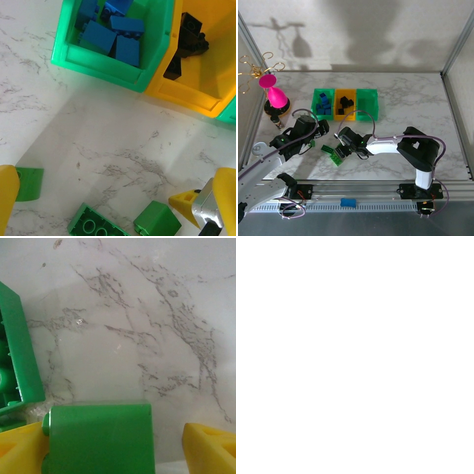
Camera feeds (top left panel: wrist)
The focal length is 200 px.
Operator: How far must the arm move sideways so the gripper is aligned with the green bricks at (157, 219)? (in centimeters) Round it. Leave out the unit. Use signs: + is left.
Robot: -5
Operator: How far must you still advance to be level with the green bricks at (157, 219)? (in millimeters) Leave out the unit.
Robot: 65
